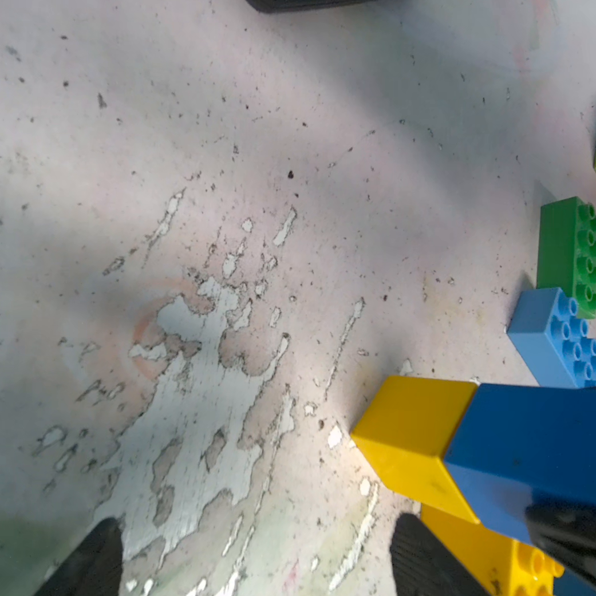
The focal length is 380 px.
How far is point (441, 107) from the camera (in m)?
0.196
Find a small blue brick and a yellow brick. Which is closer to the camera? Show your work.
Small blue brick: pixel (547, 331), depth ~ 20.1 cm
Yellow brick: pixel (402, 434), depth ~ 13.5 cm
Comparison: 13.5 < 20.1
Closer: yellow brick
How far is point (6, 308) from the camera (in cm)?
9.6
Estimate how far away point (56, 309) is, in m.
0.102
